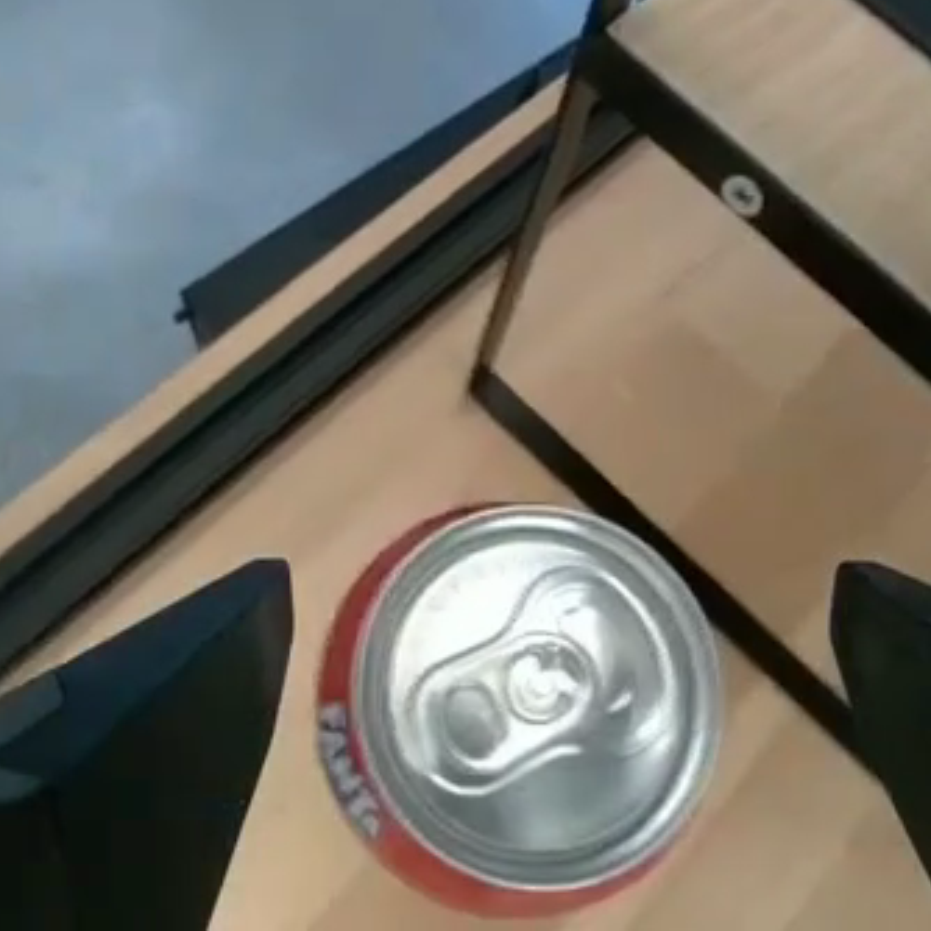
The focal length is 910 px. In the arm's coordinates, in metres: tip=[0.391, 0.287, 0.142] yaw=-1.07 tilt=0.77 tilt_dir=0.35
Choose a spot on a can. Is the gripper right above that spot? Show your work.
Can: pixel (519, 681)
Going straight down, the gripper lands at: (524, 633)
Gap right in the image ≈ 0.000 m
Gap up in the image ≈ -0.007 m
Image right, in the arm's axes = (cos(yaw), sin(yaw)) = (cos(-1.07), sin(-1.07)) = (0.480, -0.877)
Image up, in the arm's axes = (-sin(yaw), cos(yaw)) = (0.877, 0.480)
Move = gap right × image right + gap up × image up = 0.000 × (0.480, -0.877) + (-0.007) × (0.877, 0.480) = (-0.006, -0.003) m
Target = tip + move = (0.391, 0.287) + (-0.006, -0.003) = (0.385, 0.284) m
Length of the move = √((-0.006)² + (-0.003)²) = 0.007 m
Lined up (within 0.02 m)? 0.007 < 0.02, so yes
